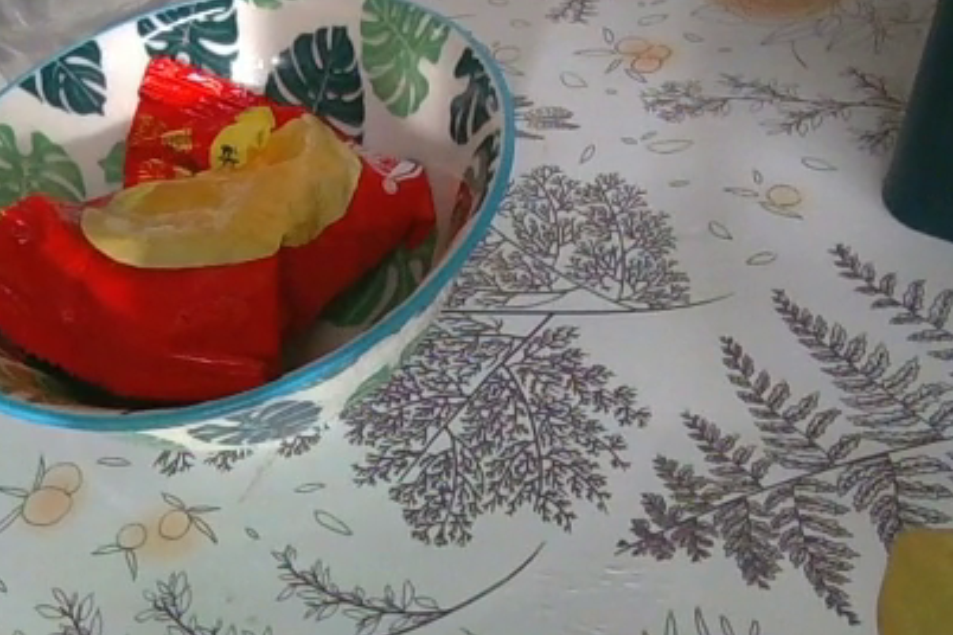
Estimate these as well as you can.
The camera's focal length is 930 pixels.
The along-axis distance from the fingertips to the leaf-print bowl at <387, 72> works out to 14.0 cm.
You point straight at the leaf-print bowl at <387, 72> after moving 0.5 cm left and 1.6 cm up.
